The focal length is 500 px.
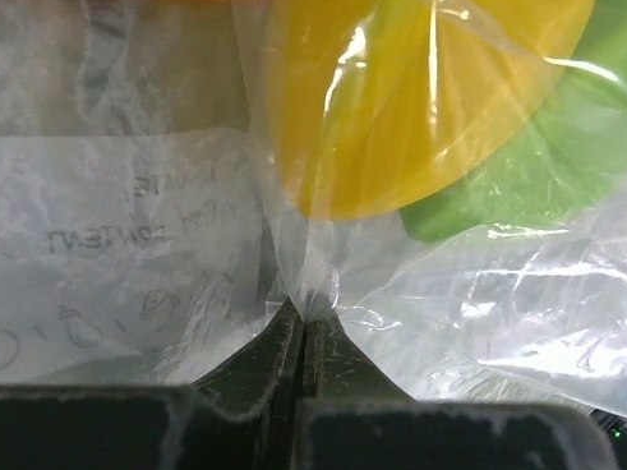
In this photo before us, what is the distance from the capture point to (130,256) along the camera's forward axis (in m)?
0.118

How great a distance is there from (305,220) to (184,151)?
0.042m

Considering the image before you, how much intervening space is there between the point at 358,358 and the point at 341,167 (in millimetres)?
64

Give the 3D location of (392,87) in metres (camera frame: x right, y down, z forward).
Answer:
(0.022, -0.041, 0.140)

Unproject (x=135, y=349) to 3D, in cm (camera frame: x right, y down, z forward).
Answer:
(-4.5, 2.9, 12.7)

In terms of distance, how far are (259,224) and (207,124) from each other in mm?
35

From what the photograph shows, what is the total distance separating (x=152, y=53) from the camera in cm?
10.7

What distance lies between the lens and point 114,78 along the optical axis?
4.05 inches

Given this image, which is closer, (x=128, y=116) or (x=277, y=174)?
(x=128, y=116)

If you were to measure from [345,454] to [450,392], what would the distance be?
24.8 cm

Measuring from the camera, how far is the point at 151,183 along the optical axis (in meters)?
0.116

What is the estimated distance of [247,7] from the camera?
0.120 metres

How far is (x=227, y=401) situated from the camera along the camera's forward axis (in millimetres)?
73

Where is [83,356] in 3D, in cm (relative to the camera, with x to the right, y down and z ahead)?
(-5.4, 2.9, 11.8)

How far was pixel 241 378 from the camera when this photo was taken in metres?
0.085

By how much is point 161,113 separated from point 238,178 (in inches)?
1.14

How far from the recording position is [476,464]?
3.1cm

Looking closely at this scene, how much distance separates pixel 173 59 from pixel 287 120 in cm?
3.5

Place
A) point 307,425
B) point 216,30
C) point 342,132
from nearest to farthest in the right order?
1. point 307,425
2. point 216,30
3. point 342,132

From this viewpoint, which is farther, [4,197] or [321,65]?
[321,65]

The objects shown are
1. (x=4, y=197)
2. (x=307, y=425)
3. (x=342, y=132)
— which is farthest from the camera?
(x=342, y=132)

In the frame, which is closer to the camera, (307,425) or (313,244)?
(307,425)

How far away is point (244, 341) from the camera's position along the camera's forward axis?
0.155 m
